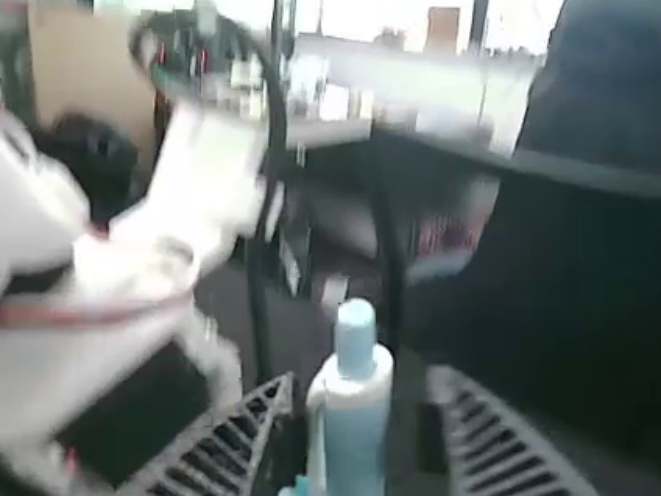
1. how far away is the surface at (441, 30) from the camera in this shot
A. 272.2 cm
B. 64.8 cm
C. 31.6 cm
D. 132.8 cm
A
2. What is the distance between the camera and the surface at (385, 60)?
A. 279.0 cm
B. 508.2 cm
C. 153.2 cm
A
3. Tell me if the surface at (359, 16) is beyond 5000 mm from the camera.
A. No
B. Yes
A
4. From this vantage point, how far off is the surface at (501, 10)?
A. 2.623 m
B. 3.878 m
A
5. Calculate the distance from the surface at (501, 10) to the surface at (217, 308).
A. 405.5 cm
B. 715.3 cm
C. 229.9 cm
C
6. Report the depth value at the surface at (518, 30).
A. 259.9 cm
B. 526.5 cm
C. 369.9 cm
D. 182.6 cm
A
